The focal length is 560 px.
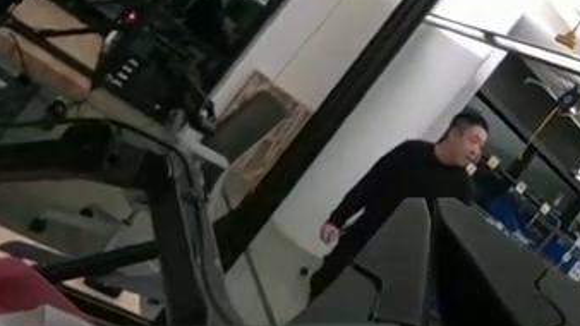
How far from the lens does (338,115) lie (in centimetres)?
82.7

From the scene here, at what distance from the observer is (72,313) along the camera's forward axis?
761 mm

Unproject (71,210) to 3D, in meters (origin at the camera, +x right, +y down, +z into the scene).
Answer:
(-1.042, 0.223, 2.933)

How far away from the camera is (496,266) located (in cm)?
7.2

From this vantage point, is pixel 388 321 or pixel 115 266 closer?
pixel 388 321

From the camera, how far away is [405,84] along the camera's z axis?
14.811 ft

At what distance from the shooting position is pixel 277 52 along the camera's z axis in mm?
4648

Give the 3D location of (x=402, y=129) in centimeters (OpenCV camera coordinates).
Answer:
(93.5, -27.5, 452.6)

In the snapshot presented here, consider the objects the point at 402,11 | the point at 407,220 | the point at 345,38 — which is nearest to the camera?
the point at 407,220

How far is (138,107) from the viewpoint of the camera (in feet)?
7.650

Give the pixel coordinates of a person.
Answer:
[407, 175]

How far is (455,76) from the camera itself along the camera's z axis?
4523 mm

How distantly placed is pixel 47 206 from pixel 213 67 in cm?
223.6

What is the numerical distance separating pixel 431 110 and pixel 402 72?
401 millimetres

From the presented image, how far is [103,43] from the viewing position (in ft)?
8.024

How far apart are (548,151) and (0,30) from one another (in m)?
4.579

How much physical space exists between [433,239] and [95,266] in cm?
80.9

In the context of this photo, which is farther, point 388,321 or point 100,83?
point 100,83
